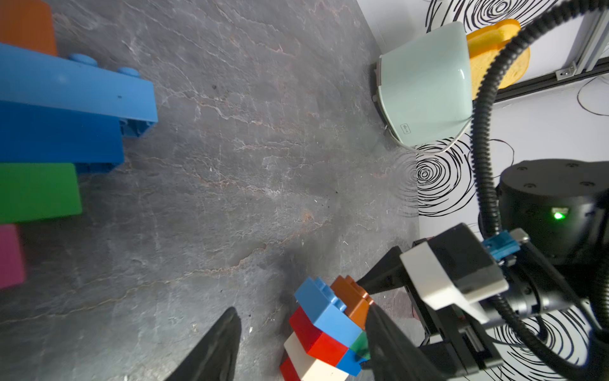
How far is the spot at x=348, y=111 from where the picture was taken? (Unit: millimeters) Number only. 359
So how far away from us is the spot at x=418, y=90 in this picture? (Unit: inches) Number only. 16.1
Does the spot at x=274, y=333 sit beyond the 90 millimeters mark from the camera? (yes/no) Yes.
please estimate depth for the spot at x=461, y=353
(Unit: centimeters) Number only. 16.0
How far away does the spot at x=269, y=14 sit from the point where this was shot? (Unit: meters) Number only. 0.225
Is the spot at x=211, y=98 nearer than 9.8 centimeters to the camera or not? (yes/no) No.
